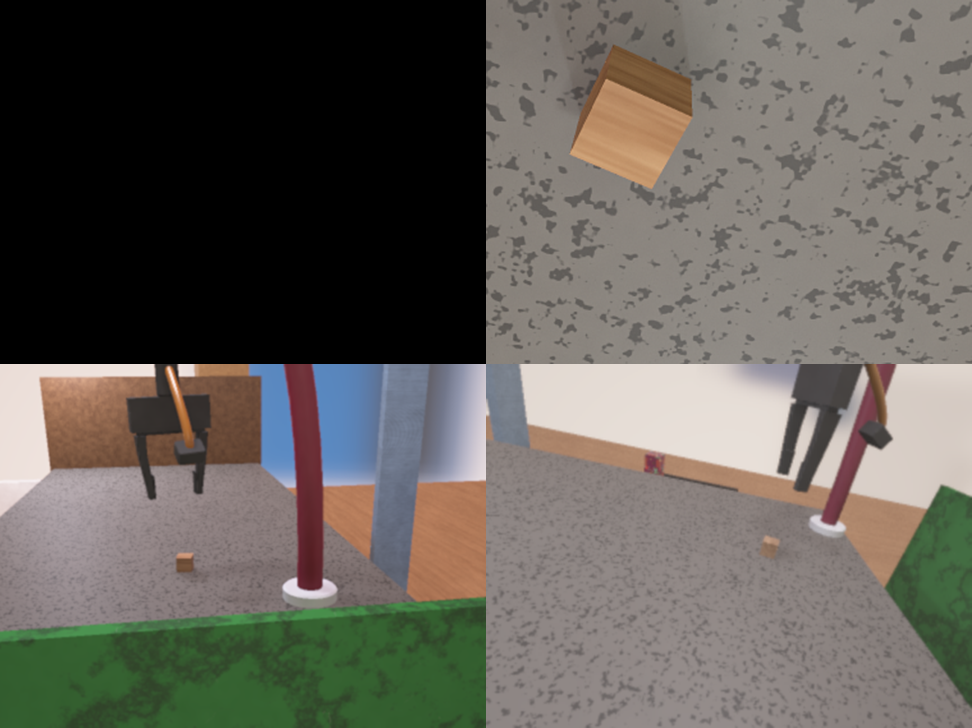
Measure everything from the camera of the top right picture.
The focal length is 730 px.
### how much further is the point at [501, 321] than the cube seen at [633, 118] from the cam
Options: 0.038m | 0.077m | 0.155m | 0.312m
0.077m

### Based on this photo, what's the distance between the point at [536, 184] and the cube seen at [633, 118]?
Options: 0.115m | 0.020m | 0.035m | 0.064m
0.064m

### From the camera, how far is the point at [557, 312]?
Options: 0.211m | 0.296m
0.296m

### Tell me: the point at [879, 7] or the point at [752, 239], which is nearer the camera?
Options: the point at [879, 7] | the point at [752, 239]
the point at [879, 7]

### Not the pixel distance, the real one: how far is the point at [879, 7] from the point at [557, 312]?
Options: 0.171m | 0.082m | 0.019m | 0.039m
0.171m

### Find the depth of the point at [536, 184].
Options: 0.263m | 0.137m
0.263m

